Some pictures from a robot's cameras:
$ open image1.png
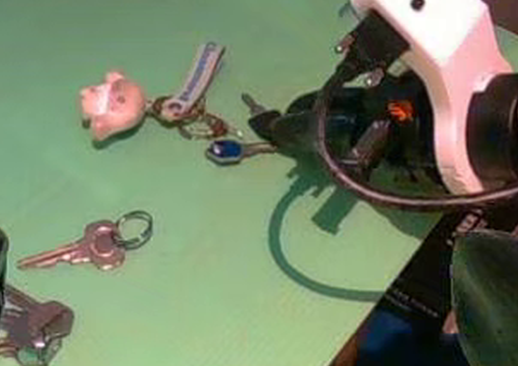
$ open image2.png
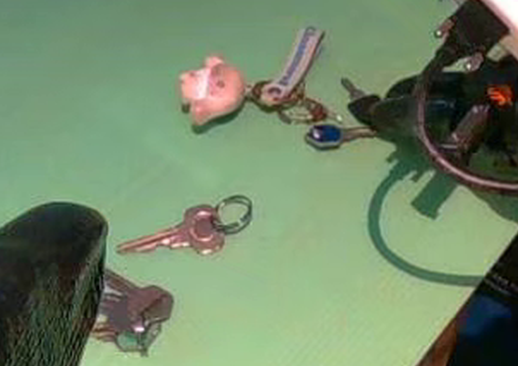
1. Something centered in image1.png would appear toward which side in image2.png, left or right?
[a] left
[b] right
b
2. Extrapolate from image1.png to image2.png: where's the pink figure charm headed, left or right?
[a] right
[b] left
a
